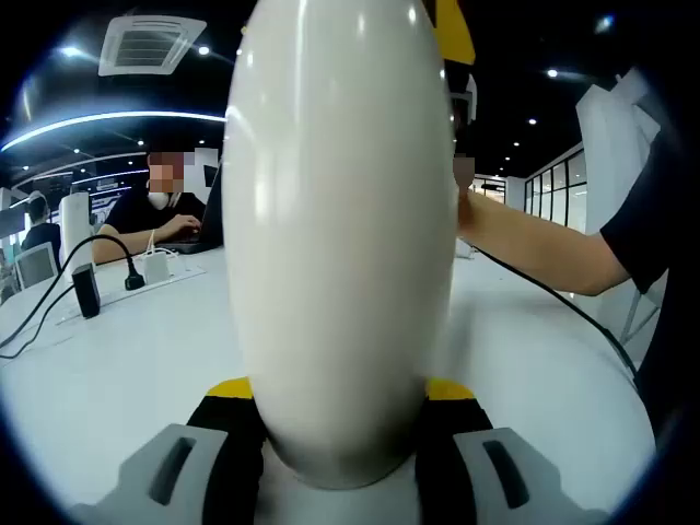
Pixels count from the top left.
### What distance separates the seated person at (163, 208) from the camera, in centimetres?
Somewhere near 66.4 centimetres.

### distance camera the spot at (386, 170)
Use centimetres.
Close to 4.3 centimetres.

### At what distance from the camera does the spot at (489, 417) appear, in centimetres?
About 7.7 centimetres.

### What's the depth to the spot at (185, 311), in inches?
I'd estimate 7.2 inches.

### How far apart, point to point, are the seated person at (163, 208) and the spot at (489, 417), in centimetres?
I'd say 104.7 centimetres.

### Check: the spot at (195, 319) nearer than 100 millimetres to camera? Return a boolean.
False

